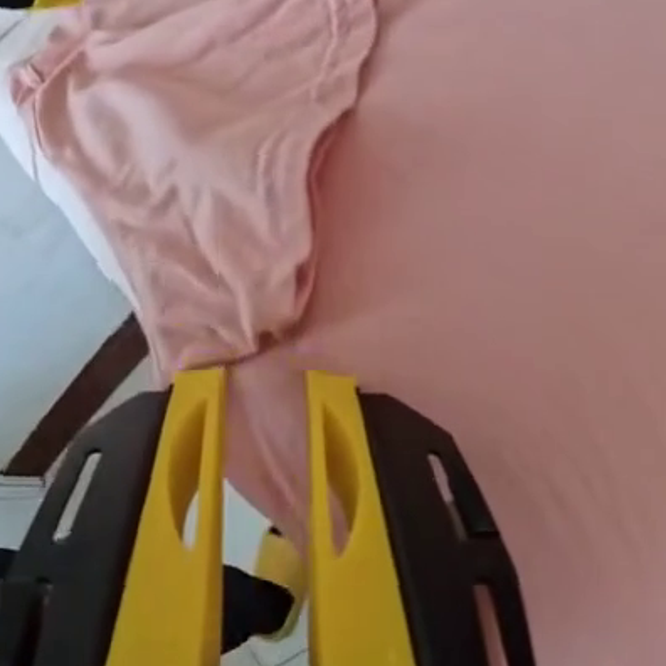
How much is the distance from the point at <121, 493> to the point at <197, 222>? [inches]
I get 5.9 in.
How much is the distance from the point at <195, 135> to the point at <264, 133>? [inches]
I get 1.5 in.
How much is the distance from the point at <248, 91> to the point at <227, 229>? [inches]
I get 2.9 in.
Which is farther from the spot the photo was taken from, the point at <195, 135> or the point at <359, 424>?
It's the point at <195, 135>.
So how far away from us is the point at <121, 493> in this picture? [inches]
It's roughly 3.0 in from the lens.
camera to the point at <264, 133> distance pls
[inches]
About 7.9 in.
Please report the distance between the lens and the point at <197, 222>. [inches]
Roughly 8.0 in.
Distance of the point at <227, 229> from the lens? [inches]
That's 7.7 in.
